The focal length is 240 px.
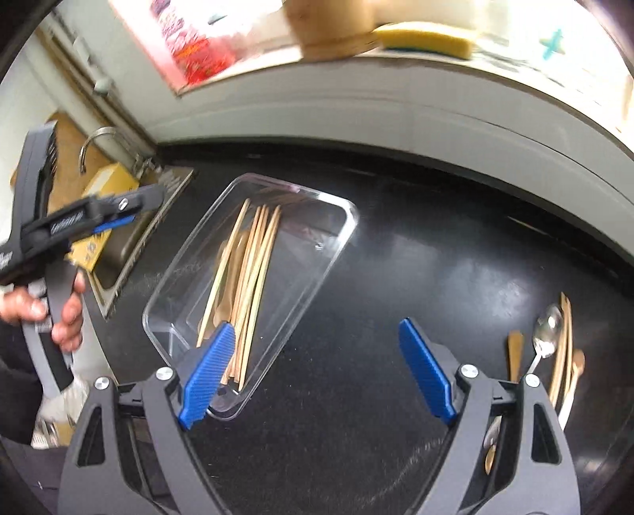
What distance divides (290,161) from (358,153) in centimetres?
13.1

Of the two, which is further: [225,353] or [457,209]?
[457,209]

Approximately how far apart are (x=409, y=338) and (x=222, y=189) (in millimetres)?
416

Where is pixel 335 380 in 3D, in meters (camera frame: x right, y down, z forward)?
(0.017, 0.121, 0.225)

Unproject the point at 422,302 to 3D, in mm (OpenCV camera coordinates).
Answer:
(109, 44, 236)

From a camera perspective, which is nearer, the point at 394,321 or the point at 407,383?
the point at 407,383

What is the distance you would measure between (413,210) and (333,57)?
0.685ft

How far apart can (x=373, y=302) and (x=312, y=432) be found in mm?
153

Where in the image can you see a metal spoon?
(547, 331)

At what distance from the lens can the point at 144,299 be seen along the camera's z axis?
351 mm

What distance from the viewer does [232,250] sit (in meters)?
0.316

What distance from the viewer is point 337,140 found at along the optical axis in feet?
1.072

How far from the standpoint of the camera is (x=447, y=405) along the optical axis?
0.060 meters

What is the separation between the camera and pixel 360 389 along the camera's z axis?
0.215 metres

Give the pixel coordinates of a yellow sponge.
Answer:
(428, 42)

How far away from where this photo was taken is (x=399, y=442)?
0.583 feet

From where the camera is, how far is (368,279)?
26.4cm

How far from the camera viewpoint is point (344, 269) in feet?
0.910

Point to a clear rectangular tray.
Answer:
(337,246)

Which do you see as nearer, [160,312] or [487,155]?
[487,155]
